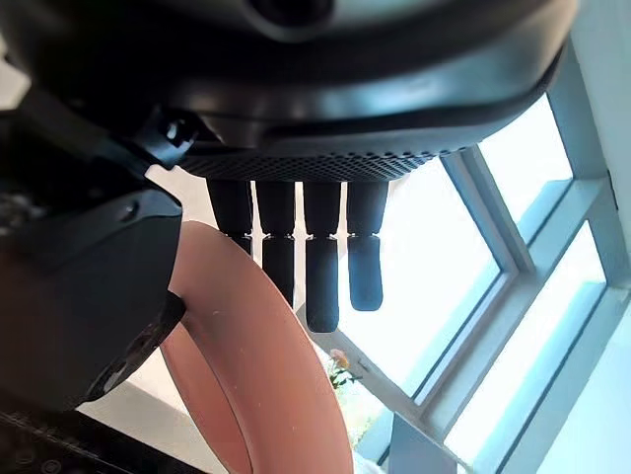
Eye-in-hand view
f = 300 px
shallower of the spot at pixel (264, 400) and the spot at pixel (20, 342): The spot at pixel (20, 342)
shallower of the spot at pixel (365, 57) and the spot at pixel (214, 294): The spot at pixel (365, 57)
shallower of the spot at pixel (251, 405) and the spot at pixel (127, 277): The spot at pixel (127, 277)
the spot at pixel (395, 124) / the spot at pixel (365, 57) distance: 15 millimeters
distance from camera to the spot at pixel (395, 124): 57 millimeters
